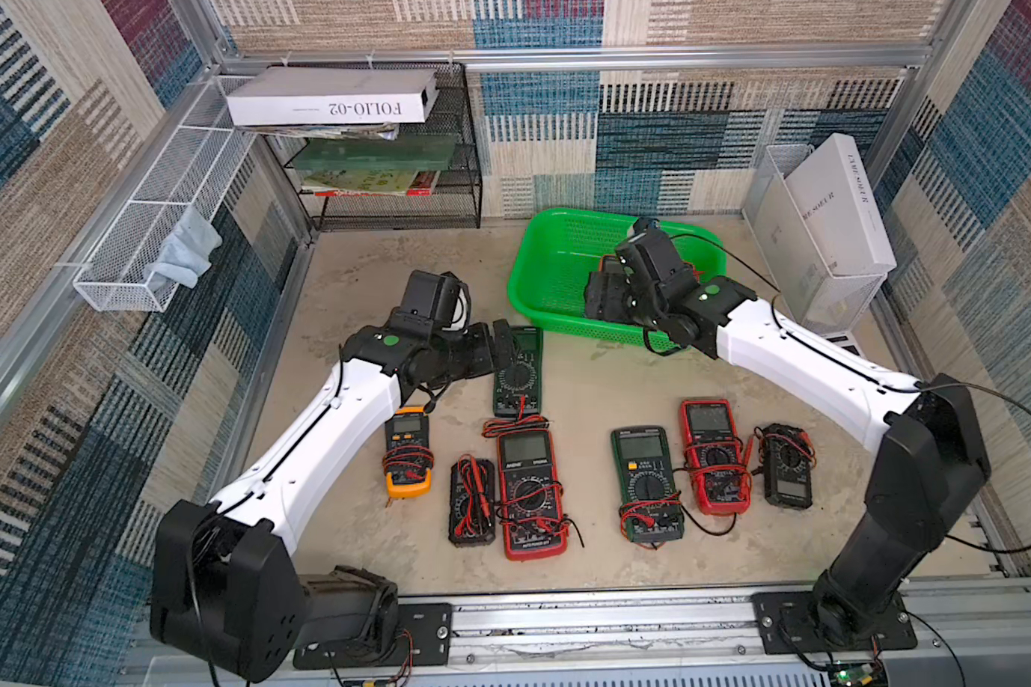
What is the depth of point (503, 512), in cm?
82.2
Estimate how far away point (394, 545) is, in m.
0.826
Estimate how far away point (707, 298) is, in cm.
61.4
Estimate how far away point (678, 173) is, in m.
1.189
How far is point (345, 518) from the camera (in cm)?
85.1
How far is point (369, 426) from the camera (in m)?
0.537
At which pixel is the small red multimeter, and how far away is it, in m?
(720, 464), 0.839 m
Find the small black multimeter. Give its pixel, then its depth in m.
(773, 493), 0.833 m
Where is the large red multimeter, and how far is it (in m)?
(530, 492), 0.830 m
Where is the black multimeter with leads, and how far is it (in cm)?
(472, 505), 81.3 cm
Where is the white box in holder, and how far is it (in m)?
(830, 191), 0.983 m
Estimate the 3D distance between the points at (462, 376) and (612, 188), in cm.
62.2
